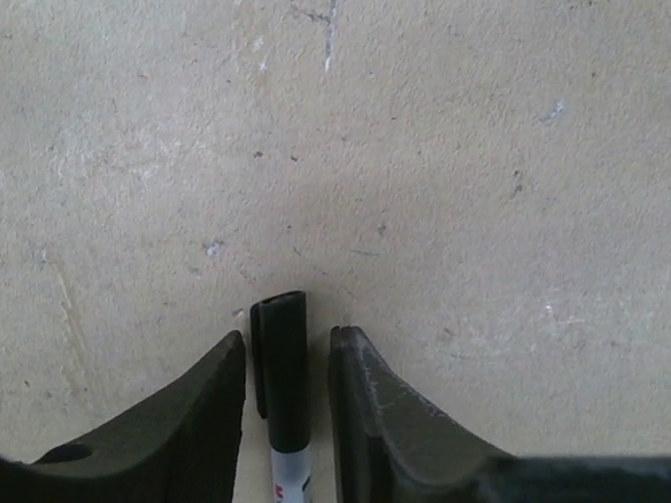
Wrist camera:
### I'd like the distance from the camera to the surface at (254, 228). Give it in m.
0.146 m

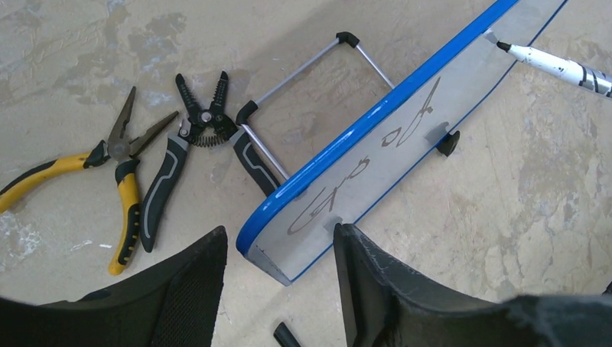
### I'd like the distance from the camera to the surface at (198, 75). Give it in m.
0.316 m

